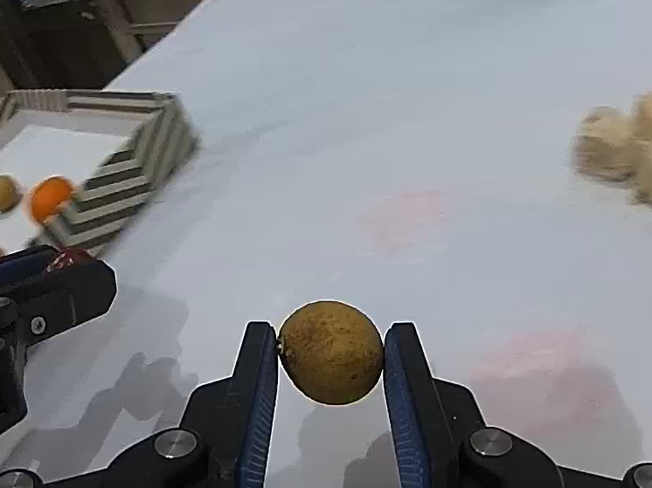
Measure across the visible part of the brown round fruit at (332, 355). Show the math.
Real span ~ 2.4 cm
Edges: (322, 300), (342, 404)
Span in the image = sqrt((342 - 322)**2 + (404 - 300)**2) = 106 px
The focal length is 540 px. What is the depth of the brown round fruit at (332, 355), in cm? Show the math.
Depth = focal length * real span / span in the image = 540 * 2.4 / 106 = 12.2 cm
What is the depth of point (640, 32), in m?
0.27
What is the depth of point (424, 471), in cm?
7.5
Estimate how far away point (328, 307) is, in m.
0.12
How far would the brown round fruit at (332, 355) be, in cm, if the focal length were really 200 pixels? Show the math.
Depth = focal length * real span / span in the image = 200 * 2.4 / 106 = 4.5 cm
